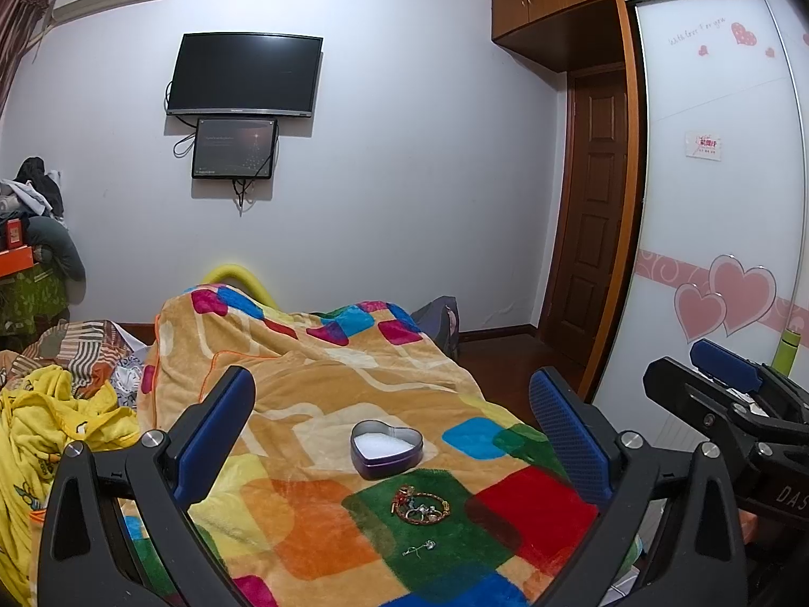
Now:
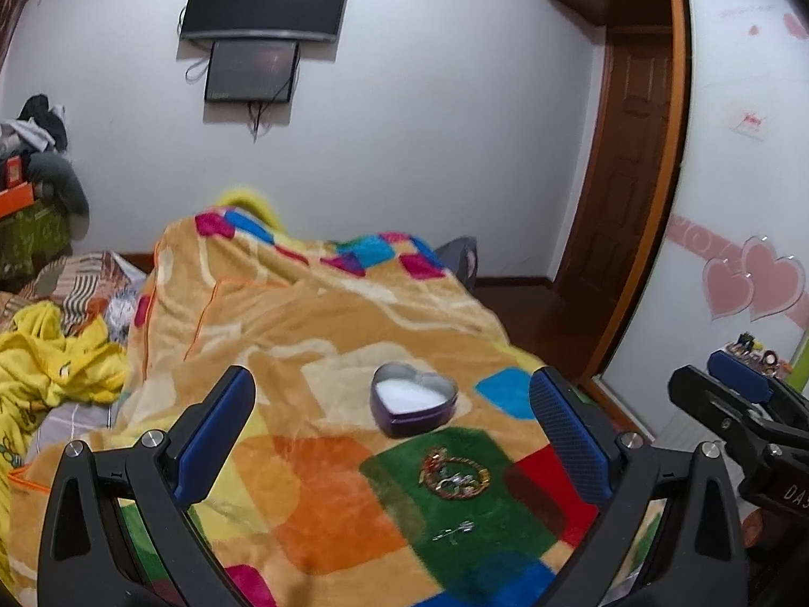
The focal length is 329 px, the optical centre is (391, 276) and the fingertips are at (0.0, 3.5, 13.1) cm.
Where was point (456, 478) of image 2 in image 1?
[422, 508]
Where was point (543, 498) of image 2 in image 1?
[499, 522]
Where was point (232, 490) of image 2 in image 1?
[241, 518]
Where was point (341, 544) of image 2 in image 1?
[328, 557]
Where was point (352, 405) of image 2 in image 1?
[336, 456]
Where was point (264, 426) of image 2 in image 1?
[264, 472]
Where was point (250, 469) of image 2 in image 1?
[254, 503]
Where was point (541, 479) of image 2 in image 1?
[498, 507]
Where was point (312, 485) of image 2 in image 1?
[304, 514]
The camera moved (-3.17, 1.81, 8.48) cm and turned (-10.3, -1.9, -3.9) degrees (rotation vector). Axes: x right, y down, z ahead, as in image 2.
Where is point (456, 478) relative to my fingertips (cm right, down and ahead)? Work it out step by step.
In image 1: (422, 508)
Lens distortion: too large to triangulate
Depth ≈ 26.5 cm
Right of the camera ≈ 6.1 cm
Down from the camera ≈ 19.2 cm
From the fingertips = (right, down, depth) - fingertips = (6.1, 19.2, 26.5) - (0.0, 3.5, 13.1) = (6.1, 15.7, 13.4) cm
Is that point where the fingertips would close? no
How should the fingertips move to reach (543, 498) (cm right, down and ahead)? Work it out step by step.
In image 1: (499, 522)
Lens distortion: too large to triangulate
Depth ≈ 24.2 cm
Right of the camera ≈ 14.8 cm
Down from the camera ≈ 21.7 cm
From the fingertips = (right, down, depth) - fingertips = (14.8, 21.7, 24.2) - (0.0, 3.5, 13.1) = (14.8, 18.2, 11.1) cm
Is that point where the fingertips would close? no
